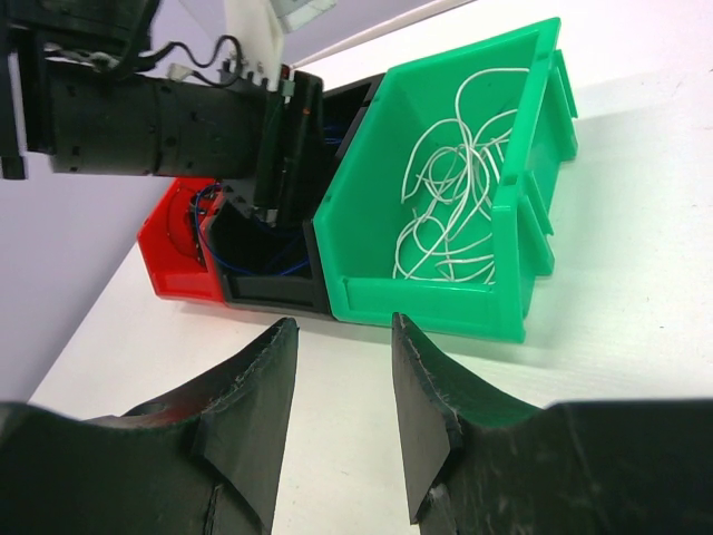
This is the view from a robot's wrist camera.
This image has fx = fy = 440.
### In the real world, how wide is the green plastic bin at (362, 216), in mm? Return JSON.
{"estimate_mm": 129}

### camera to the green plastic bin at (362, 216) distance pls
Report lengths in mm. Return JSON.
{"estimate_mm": 286}

